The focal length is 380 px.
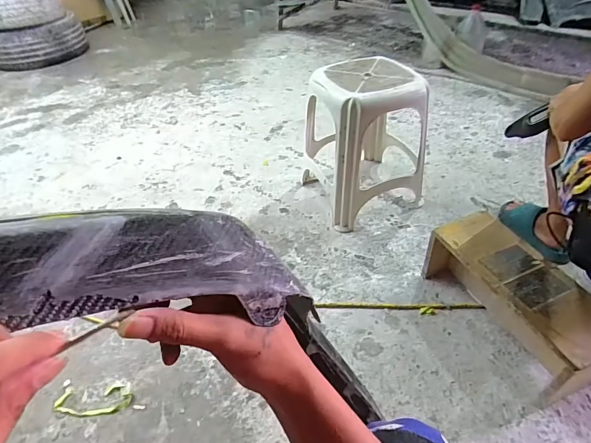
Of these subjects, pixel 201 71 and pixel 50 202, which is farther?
pixel 201 71

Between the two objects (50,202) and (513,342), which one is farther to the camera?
(50,202)

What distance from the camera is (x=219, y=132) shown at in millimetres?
1889

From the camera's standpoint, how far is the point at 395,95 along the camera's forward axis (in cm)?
107.3

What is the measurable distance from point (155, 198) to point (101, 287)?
1348mm

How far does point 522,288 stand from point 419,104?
59.1 cm

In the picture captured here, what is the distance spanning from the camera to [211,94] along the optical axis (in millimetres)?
2253

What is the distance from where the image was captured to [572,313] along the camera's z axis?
0.801 m

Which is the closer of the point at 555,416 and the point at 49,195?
the point at 555,416

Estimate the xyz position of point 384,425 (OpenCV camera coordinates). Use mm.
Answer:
(96, 219, 403)

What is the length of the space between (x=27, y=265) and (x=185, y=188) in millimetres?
1361

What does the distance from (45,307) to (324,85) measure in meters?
1.037

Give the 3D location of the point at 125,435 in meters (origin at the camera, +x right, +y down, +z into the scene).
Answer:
(-0.382, 0.481, 0.854)

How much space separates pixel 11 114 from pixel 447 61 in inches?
101.25

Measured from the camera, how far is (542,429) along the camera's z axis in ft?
2.622

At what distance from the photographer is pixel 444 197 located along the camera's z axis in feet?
4.715

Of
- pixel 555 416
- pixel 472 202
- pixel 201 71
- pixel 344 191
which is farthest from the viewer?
pixel 201 71

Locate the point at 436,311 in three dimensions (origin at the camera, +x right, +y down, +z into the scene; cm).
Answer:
(38.8, 24.7, 103.6)

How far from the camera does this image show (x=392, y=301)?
3.510ft

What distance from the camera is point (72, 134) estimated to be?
1.941m

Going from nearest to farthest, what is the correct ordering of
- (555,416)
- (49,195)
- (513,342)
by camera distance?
(555,416) < (513,342) < (49,195)

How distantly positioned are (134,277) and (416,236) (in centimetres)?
114.4

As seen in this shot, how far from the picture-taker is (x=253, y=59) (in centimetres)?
264.0
